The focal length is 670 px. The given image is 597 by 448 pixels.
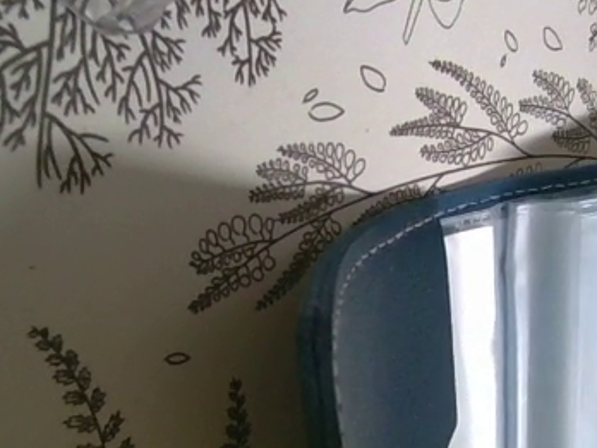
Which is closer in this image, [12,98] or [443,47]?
[12,98]

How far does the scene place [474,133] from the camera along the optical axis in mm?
117

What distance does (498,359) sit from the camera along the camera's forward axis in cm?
12.1

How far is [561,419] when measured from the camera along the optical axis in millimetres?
121

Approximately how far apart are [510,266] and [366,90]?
4.3 cm

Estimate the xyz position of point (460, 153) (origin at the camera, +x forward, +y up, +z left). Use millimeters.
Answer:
(115, 12, -28)

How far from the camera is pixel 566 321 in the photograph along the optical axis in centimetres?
11.7

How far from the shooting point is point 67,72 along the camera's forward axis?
0.241ft

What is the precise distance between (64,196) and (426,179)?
59mm

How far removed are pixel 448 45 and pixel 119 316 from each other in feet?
0.222

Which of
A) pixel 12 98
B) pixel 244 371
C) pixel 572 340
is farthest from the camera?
pixel 572 340

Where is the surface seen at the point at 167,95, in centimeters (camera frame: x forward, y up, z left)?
(8.1, 1.5, 1.5)

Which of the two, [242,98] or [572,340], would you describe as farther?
[572,340]

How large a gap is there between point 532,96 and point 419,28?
0.034 m

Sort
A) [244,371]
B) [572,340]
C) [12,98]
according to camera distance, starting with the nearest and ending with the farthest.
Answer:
[12,98], [244,371], [572,340]

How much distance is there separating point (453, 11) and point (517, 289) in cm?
4.9

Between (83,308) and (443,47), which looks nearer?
(83,308)

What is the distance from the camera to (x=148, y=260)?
0.082m

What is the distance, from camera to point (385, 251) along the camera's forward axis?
3.94 inches

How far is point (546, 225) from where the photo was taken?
115 millimetres

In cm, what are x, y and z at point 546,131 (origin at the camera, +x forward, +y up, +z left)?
(13.0, 1.8, -4.9)

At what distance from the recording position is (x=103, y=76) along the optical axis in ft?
0.249
